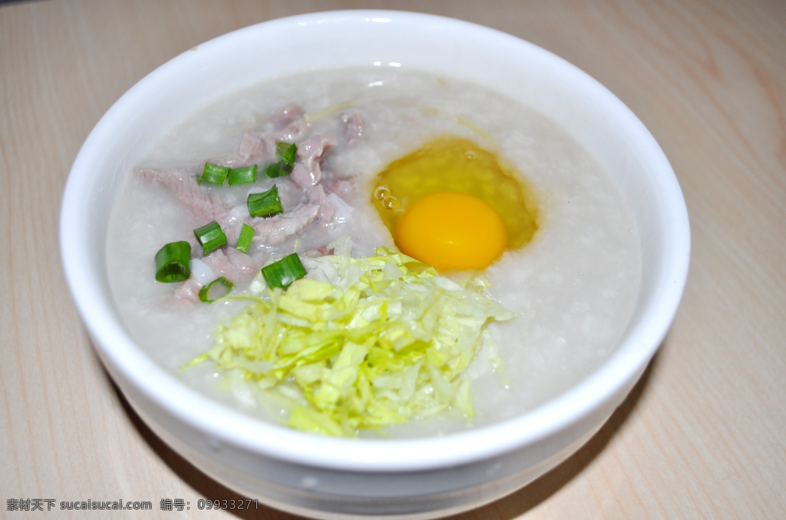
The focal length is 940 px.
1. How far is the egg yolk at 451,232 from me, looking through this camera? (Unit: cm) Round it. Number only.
32
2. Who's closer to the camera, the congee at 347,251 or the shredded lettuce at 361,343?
shredded lettuce
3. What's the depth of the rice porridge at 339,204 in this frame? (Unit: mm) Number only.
320
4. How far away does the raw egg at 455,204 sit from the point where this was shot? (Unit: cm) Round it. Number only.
33
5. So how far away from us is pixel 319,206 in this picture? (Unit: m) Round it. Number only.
0.31
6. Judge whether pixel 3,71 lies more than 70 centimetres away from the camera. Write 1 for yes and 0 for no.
0
